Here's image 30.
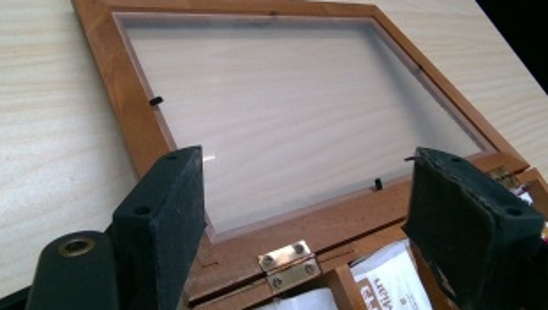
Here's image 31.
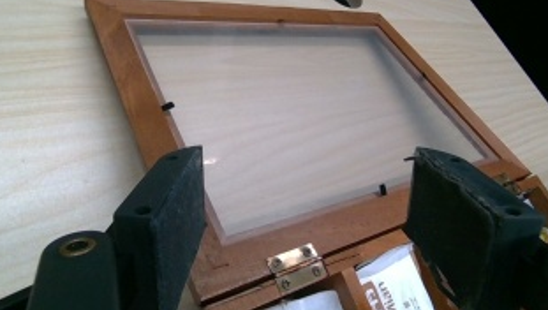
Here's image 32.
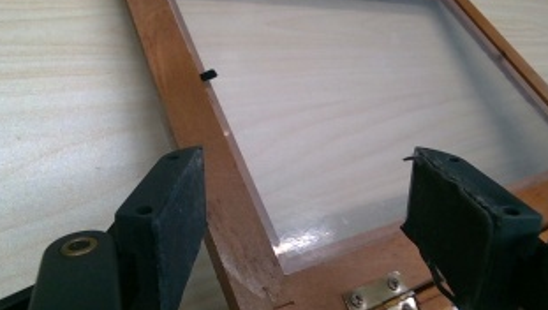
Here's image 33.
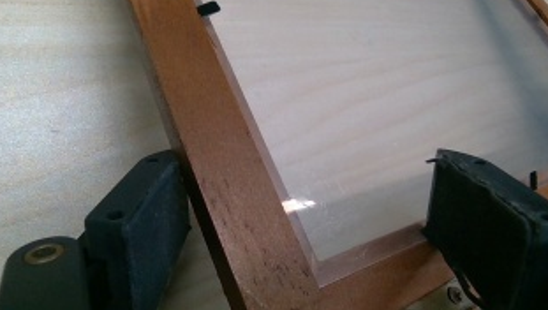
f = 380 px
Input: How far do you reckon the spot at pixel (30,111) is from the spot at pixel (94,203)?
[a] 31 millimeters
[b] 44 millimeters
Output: [a]
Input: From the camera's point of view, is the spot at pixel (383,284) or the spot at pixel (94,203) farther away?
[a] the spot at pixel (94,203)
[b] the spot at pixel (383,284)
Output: [a]
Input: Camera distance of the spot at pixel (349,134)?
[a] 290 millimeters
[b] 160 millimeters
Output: [b]
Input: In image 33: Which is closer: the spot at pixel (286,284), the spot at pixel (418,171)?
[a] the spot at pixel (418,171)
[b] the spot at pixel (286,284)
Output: [b]
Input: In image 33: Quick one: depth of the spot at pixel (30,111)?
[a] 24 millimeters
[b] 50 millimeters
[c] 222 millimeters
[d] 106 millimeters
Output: [d]
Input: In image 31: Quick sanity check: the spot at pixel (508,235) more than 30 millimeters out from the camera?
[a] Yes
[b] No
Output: [a]
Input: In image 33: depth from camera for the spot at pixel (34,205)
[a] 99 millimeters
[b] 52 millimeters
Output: [a]
